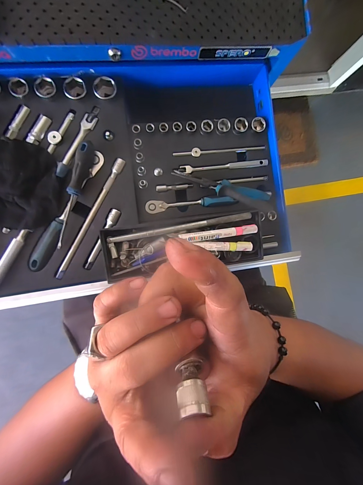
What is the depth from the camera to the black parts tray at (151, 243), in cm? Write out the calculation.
Opposite edges: (104, 257), (261, 234)
True span across the line of sight ≈ 28.5 cm
Span in pixels = √((261 - 104)² + (257 - 234)²) = 159 px
Focal length ≈ 210 px
Distance = focal length × true span / span in pixels = 210 × 28.5 / 159 = 37.6 cm
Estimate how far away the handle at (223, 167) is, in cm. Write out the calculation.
Opposite edges: (179, 170), (268, 163)
True span across the line of sight ≈ 18.4 cm
Span in pixels = √((268 - 179)² + (170 - 163)²) = 89 px
Distance = focal length × true span / span in pixels = 210 × 18.4 / 89 = 43.4 cm
